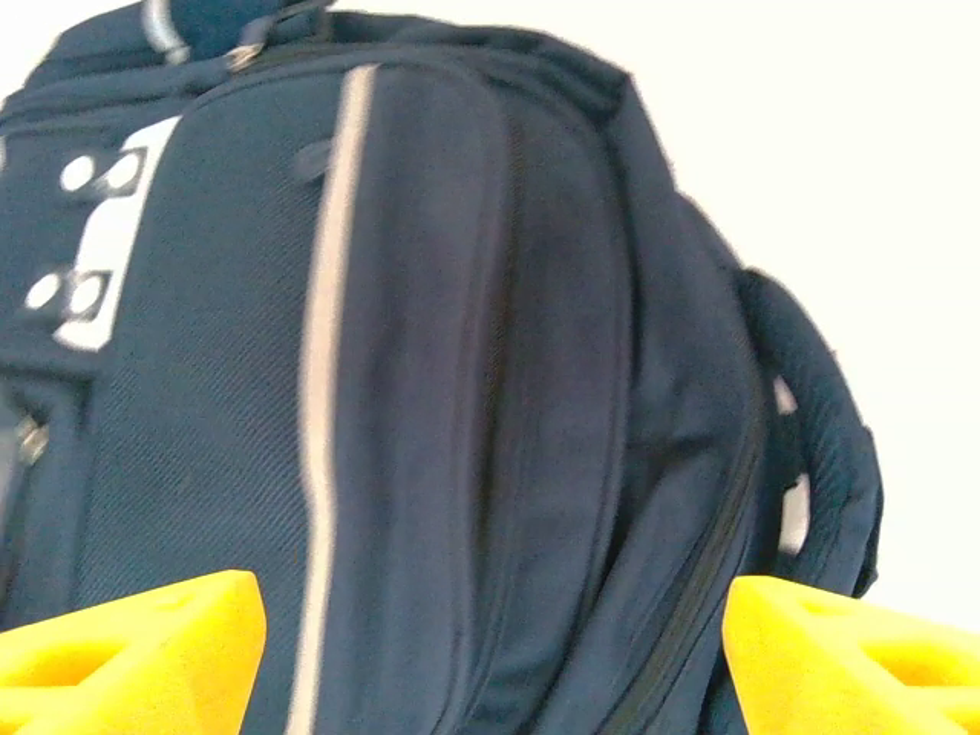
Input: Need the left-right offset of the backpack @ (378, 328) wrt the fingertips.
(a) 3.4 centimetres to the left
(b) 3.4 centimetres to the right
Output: a
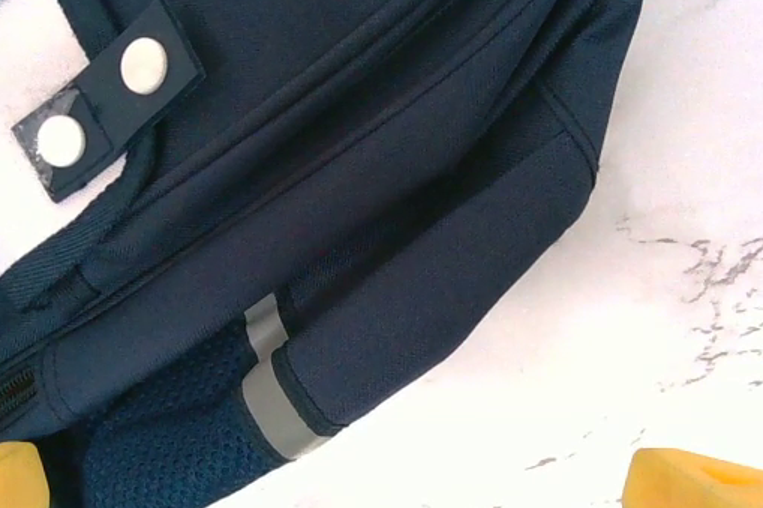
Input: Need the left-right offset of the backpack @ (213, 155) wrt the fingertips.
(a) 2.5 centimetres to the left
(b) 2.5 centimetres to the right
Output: a
